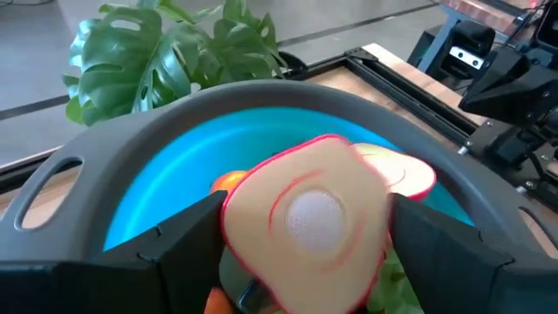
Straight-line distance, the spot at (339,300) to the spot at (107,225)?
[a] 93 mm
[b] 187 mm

a

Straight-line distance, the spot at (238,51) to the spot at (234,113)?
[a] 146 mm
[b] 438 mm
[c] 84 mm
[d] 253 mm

c

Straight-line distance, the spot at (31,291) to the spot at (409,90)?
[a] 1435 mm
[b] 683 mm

b

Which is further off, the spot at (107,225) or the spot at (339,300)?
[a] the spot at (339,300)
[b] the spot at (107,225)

b

